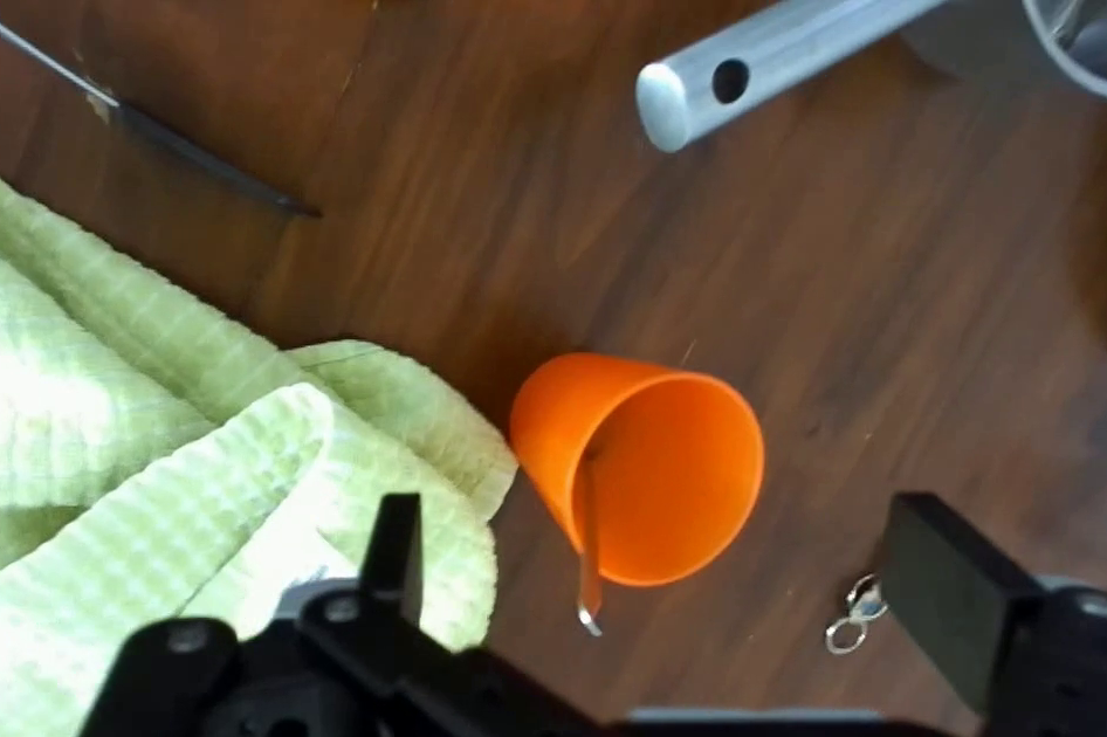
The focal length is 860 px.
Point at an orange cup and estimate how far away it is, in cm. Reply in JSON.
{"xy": [657, 422], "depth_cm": 33.4}
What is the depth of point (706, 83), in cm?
22.4
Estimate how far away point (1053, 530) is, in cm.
49.8
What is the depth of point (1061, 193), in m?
0.424
